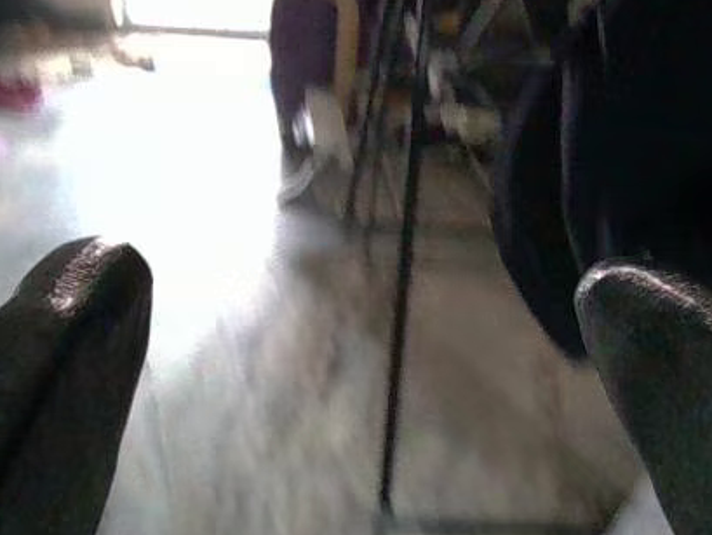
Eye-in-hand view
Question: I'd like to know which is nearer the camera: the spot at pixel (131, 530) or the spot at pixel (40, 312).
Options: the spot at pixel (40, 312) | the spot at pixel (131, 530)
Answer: the spot at pixel (40, 312)

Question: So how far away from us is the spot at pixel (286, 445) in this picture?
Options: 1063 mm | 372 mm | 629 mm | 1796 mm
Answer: 1063 mm

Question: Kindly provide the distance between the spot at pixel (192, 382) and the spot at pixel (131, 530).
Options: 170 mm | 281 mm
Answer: 281 mm

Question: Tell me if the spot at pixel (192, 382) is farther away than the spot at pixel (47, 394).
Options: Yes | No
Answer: Yes

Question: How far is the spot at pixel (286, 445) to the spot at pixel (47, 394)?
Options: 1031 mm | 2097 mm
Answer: 1031 mm

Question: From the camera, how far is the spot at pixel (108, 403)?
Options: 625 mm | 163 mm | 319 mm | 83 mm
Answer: 83 mm

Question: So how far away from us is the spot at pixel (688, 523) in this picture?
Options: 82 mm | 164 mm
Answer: 82 mm

